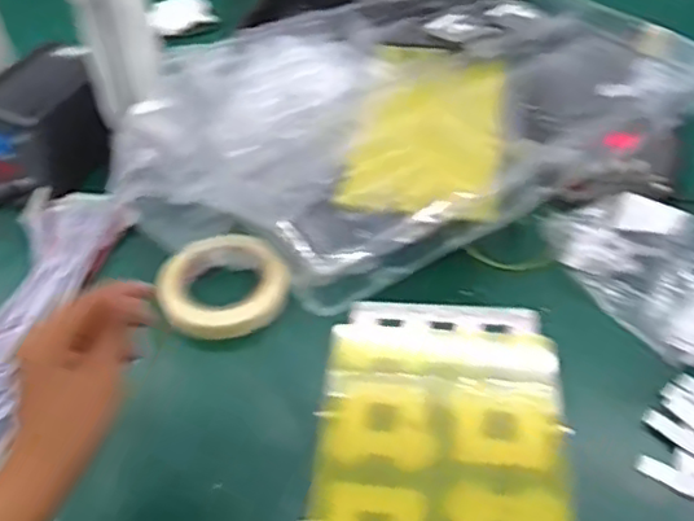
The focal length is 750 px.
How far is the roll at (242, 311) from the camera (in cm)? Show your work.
Opposite edges: (155, 287), (290, 287)
Real size ≈ 13.0 cm
Size in the image = 290 − 155 = 135 px
Depth = focal length × real size ÷ size in the image = 750 × 13.0 ÷ 135 = 72.2 cm
